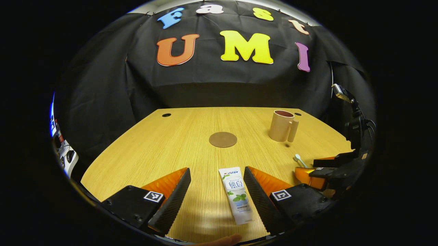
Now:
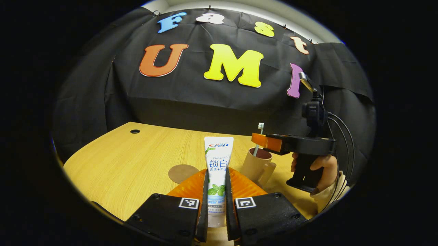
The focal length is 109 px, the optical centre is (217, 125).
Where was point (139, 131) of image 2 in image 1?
[170, 114]
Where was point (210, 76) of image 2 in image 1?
[227, 58]
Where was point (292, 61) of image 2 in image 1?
[296, 40]
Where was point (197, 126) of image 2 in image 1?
[223, 103]
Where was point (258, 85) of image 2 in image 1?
[271, 62]
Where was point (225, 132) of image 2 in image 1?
[248, 105]
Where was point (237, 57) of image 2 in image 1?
[247, 40]
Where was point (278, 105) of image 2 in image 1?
[292, 78]
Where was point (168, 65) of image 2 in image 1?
[185, 53]
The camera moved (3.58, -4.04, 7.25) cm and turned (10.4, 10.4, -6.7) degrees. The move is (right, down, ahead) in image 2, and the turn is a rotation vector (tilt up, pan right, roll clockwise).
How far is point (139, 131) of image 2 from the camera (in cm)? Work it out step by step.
In image 1: (170, 114)
Lens distortion: too large to triangulate
Estimated depth ≈ 43.7 cm
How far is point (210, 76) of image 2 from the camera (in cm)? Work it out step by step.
In image 1: (227, 58)
Lens distortion: too large to triangulate
Estimated depth ≈ 53.0 cm
